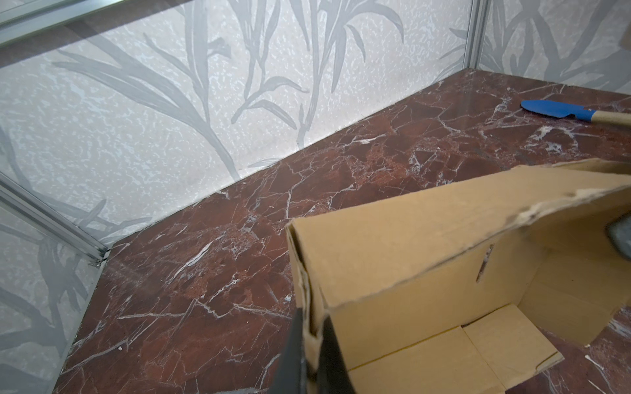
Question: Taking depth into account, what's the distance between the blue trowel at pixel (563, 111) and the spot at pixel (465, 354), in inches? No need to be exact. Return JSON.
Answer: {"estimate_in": 20}

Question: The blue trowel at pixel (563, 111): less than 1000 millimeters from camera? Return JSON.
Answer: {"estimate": true}

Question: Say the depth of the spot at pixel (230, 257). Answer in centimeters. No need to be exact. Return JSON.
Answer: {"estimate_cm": 42}

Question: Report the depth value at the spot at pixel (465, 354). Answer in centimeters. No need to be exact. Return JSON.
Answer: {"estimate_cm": 20}

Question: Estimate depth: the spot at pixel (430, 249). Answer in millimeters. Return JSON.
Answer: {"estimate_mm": 77}

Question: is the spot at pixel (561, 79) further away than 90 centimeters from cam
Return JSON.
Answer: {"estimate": false}

